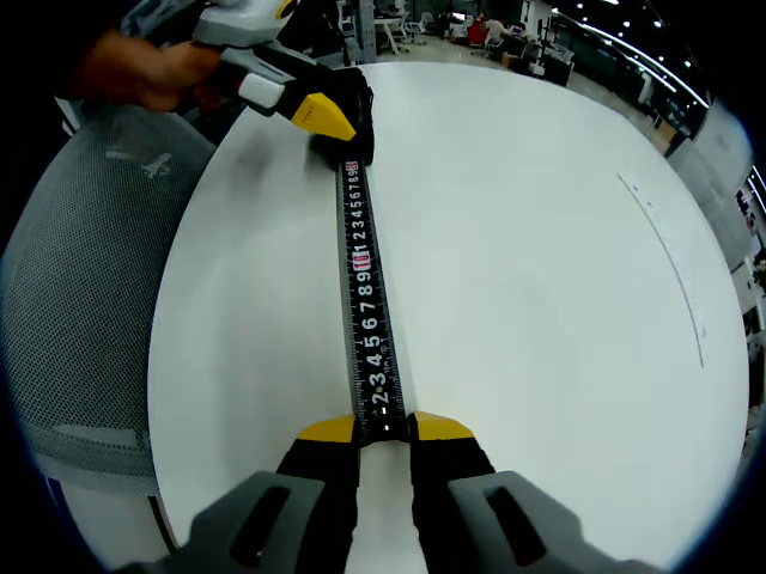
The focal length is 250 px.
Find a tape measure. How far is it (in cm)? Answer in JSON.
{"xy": [374, 370], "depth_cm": 12.1}
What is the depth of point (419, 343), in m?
0.145
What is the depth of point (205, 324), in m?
0.154
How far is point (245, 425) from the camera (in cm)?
12.6
